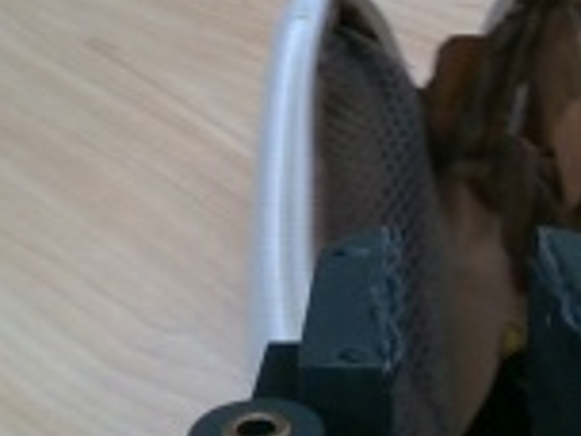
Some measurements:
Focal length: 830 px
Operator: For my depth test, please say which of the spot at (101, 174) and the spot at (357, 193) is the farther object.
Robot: It's the spot at (101, 174).
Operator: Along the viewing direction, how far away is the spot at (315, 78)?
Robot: 18.7 centimetres.
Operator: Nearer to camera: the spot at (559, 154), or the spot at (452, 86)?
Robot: Pretty sure it's the spot at (559, 154).
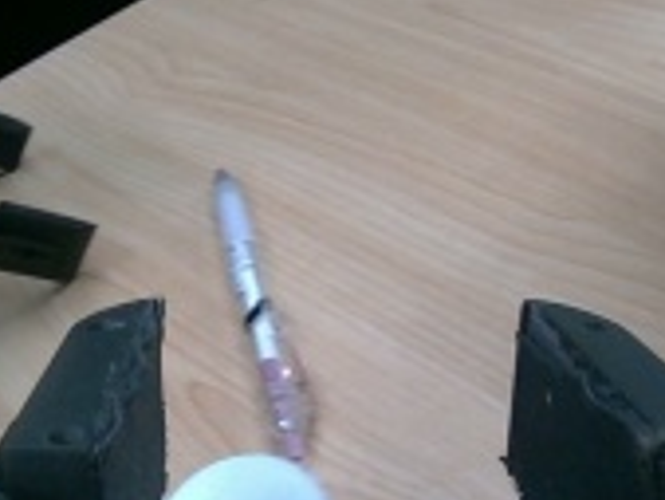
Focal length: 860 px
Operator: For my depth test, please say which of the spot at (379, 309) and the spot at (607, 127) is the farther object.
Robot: It's the spot at (607, 127).
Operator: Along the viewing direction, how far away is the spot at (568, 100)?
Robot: 34.5 centimetres.
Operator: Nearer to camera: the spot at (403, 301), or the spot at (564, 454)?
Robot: Pretty sure it's the spot at (564, 454).
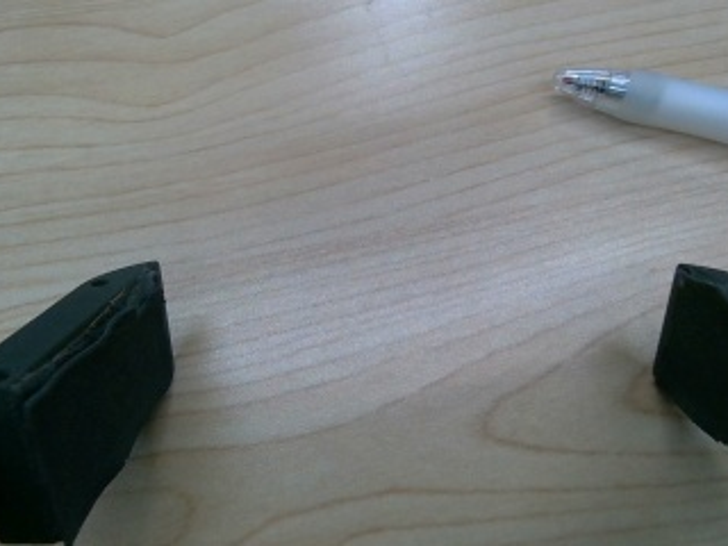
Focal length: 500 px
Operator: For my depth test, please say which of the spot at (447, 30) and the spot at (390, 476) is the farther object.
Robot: It's the spot at (447, 30).
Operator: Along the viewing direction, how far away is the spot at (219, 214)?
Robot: 11.0 centimetres.
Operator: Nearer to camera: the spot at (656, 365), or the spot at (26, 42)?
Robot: Pretty sure it's the spot at (656, 365).
